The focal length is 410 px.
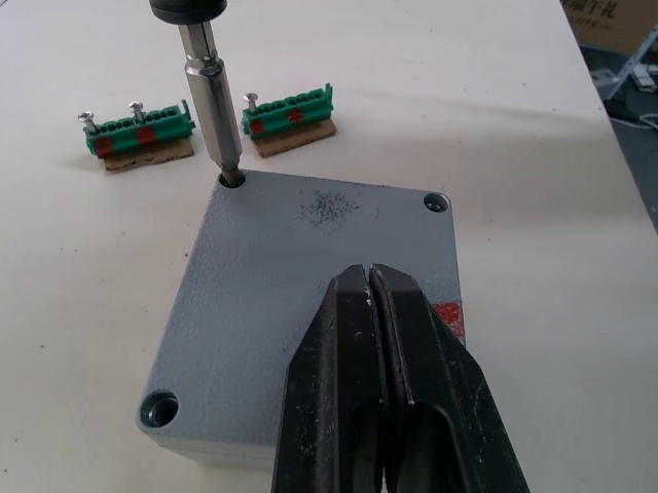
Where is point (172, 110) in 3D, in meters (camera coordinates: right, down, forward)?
(-0.077, -0.065, 0.195)

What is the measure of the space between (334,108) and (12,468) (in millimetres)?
206

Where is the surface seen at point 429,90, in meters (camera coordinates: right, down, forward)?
(0.060, -0.094, 0.246)

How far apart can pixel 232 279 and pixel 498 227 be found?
13.8cm

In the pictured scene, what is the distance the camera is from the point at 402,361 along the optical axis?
6.4cm

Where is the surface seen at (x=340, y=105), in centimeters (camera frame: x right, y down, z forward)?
(0.6, -8.0, 23.1)

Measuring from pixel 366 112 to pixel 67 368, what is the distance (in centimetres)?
18.6

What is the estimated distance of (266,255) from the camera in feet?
0.353

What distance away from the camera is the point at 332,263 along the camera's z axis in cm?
10.7

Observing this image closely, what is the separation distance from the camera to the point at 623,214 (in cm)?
20.5

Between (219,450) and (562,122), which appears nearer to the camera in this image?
(219,450)

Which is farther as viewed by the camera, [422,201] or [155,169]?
[155,169]

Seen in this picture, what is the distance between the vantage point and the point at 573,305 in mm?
171

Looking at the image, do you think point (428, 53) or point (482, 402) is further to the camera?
point (428, 53)

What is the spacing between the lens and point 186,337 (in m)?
0.093

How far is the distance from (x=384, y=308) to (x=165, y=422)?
0.054 metres

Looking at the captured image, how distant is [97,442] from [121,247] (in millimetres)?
76

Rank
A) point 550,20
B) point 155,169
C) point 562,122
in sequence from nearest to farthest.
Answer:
1. point 155,169
2. point 562,122
3. point 550,20

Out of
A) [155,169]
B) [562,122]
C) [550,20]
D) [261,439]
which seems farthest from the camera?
[550,20]

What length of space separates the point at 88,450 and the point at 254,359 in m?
0.080

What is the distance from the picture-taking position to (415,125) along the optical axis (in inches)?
8.92

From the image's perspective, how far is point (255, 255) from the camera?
107mm

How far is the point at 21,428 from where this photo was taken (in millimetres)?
129
